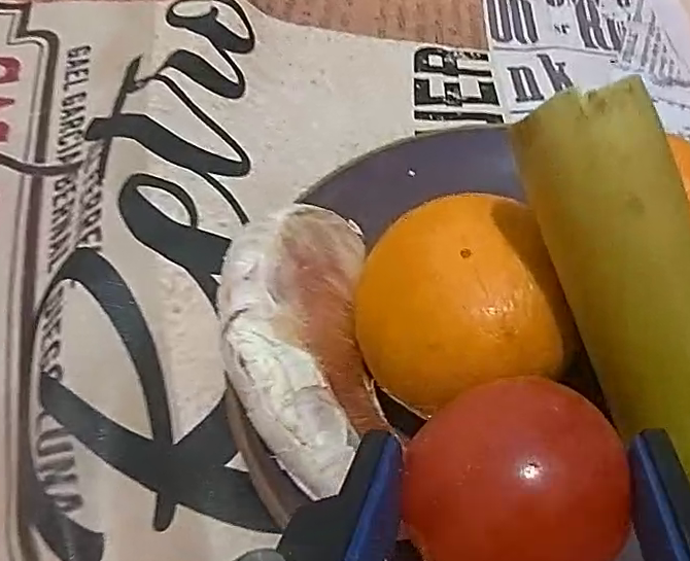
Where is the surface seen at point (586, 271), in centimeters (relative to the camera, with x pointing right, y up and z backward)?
(5.2, 0.2, -12.9)

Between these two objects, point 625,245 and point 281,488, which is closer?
point 625,245

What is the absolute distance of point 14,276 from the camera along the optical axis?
0.716 feet

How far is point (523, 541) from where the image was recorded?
0.099 metres

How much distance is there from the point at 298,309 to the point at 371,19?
236mm

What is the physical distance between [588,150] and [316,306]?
86mm

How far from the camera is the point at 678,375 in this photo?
0.126m

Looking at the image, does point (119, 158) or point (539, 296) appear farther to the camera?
point (119, 158)

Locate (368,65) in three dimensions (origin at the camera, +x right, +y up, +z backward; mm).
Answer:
(8, 110, -315)

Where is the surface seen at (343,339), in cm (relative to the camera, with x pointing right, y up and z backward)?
(-0.1, -1.6, -17.4)

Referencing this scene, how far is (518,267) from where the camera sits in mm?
150

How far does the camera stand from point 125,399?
7.14 inches

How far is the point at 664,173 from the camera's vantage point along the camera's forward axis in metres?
0.120

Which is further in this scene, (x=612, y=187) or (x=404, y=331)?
(x=404, y=331)

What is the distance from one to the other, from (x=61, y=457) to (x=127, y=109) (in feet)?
0.489

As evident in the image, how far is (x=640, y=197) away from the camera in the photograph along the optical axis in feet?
0.391

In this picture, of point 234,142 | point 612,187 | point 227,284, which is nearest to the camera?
point 612,187

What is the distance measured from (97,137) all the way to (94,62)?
0.067 metres

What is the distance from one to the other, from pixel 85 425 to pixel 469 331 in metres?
0.116

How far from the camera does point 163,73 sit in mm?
269

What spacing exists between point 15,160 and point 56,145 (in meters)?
0.020

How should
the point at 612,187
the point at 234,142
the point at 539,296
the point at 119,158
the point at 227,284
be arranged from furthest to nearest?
the point at 234,142 > the point at 119,158 > the point at 227,284 > the point at 539,296 > the point at 612,187

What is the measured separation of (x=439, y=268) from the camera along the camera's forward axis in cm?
15.5
